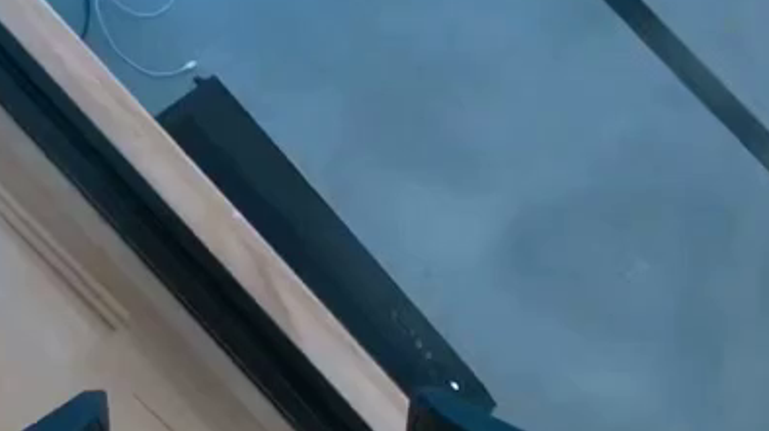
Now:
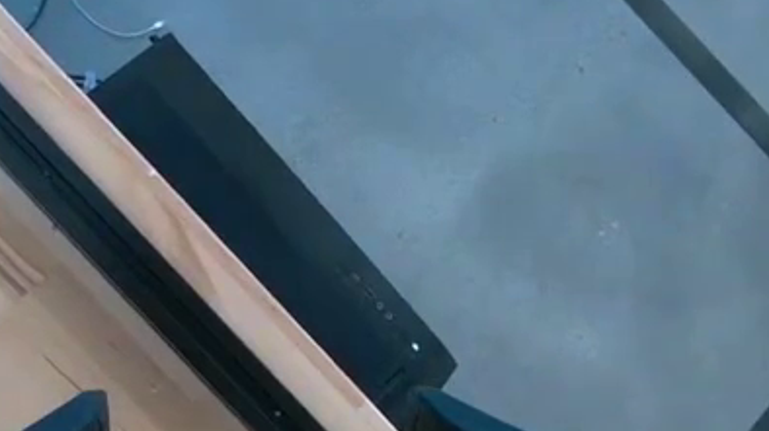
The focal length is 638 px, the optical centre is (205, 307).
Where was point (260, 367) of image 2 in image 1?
[345, 406]
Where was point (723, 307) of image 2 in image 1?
[752, 347]
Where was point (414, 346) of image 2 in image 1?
[453, 385]
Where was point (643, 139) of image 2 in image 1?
[666, 179]
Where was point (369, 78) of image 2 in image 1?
[395, 118]
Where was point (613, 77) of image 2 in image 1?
[636, 118]
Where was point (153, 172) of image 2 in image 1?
[238, 215]
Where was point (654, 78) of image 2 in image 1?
[677, 120]
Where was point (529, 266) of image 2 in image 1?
[555, 303]
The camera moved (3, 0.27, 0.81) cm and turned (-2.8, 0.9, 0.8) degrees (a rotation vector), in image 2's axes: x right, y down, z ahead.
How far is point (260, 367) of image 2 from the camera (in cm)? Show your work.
In image 1: (345, 406)
Lens distortion: small
Corrected for the turn = (345, 406) rotated by (2.8, -0.9, -0.8) degrees = (335, 372)
Parallax in x = 335 - 260 = 75 px
Pixels from centre = 335 - 205 = 130 px
Depth = (focal length * move right - pixels from centre * move ahead) / parallax = (638 * 3 - 130 * 0.81) / 75 = (1914 - 105.3) / 75 = 1808.7 / 75 = 24.1 cm
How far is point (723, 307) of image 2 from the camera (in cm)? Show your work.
In image 1: (752, 347)
Lens distortion: small
Corrected for the turn = (752, 347) rotated by (2.8, -0.9, -0.8) degrees = (734, 308)
Parallax in x = 734 - 723 = 11 px
Pixels from centre = 734 - 205 = 529 px
Depth = (focal length * move right - pixels from centre * move ahead) / parallax = (638 * 3 - 529 * 0.81) / 11 = (1914 - 428.49) / 11 = 1485.51 / 11 = 135.0 cm
